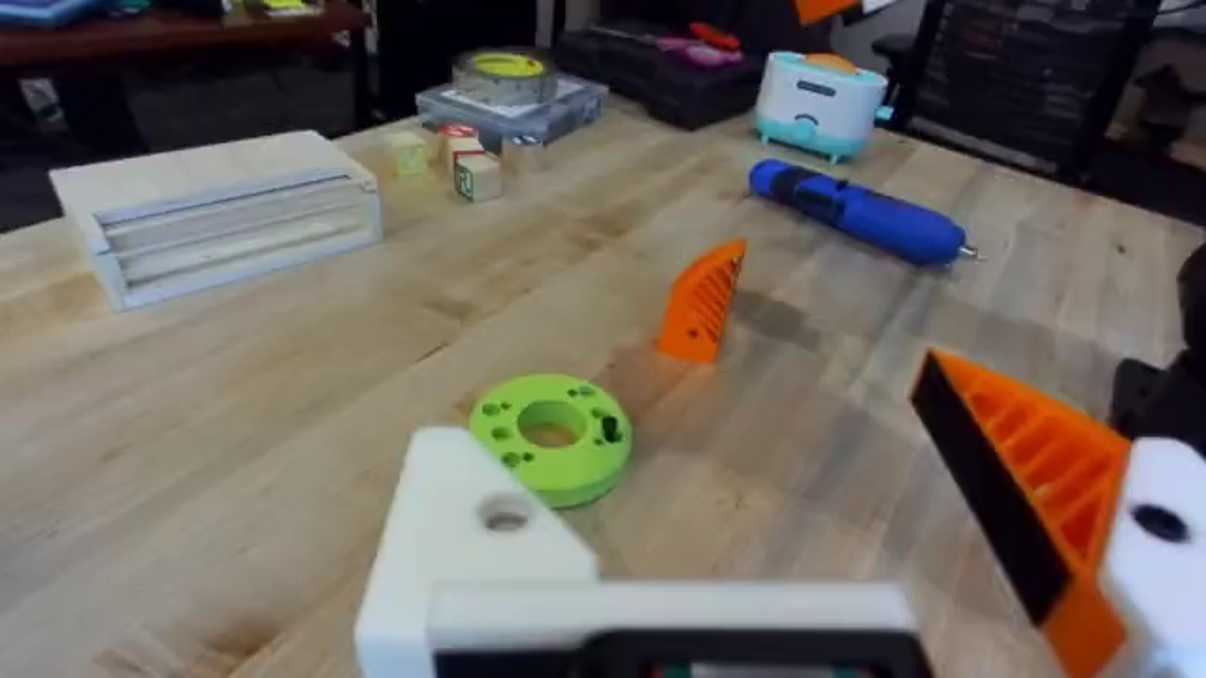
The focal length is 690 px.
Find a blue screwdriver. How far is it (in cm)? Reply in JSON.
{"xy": [901, 226], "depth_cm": 60.2}
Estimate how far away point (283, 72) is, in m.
3.271
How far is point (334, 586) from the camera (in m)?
0.305
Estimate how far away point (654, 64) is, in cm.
81.2
